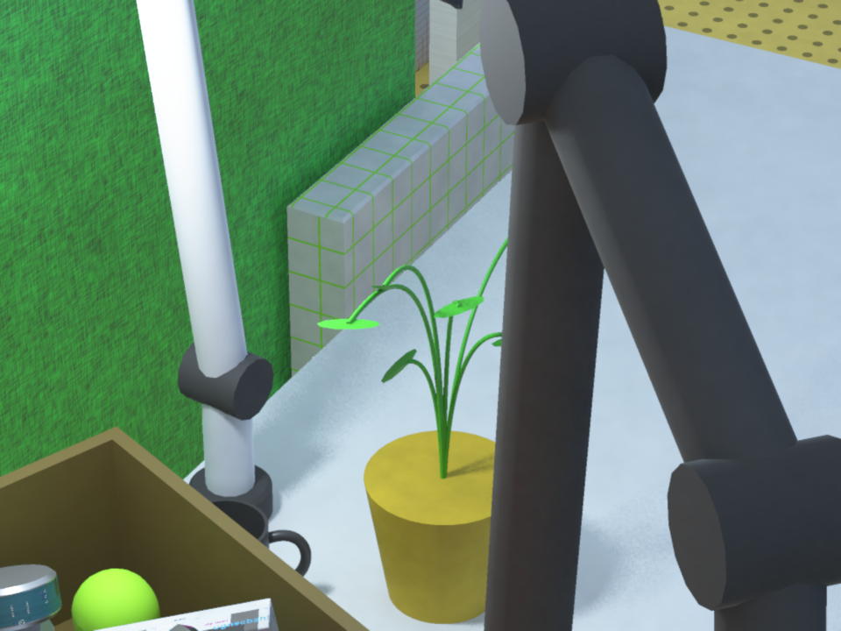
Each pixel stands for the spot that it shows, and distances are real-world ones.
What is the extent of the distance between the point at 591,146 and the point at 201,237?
71.6 cm

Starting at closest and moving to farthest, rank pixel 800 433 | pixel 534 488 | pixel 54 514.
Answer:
pixel 534 488 < pixel 54 514 < pixel 800 433

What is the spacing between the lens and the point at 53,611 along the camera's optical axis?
2.182 metres

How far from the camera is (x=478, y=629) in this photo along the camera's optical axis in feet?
7.717

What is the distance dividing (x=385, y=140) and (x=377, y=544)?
3.561 feet

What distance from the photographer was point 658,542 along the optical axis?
96.73 inches

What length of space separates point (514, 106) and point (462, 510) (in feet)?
2.267

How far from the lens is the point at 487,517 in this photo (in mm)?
2283

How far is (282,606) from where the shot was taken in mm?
2155

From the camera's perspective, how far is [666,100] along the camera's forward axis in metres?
3.163

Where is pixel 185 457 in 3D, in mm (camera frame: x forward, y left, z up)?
(3289, 286, -173)

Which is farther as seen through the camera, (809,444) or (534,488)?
(534,488)

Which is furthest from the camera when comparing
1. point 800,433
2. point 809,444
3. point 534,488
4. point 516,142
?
point 800,433

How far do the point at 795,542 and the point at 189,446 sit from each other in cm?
183.6

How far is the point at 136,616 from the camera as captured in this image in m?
2.198

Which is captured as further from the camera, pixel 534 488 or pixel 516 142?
pixel 534 488

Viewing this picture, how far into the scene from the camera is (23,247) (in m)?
2.845

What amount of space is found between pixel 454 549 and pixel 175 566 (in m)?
0.236

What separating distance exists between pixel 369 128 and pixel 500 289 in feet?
2.374

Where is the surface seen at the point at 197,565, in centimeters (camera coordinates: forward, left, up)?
(225.0, 18.5, -20.8)

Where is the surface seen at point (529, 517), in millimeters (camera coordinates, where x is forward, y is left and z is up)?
(1884, -76, -140)

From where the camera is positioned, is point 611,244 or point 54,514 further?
point 54,514

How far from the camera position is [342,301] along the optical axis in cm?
334.8
